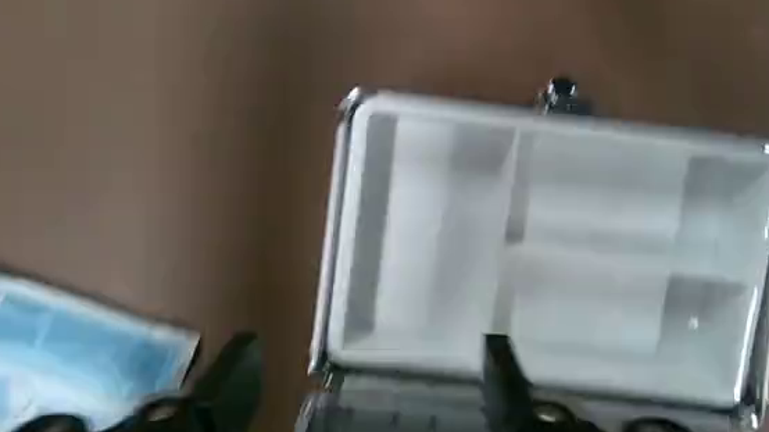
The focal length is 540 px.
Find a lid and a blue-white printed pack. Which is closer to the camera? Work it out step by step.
Lid: pixel (608, 243), depth ~ 29.1 cm
Blue-white printed pack: pixel (40, 350), depth ~ 39.9 cm
Comparison: 29.1 < 39.9
Answer: lid
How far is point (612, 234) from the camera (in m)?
0.291
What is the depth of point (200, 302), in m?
0.414
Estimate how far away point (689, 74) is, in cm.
41.6
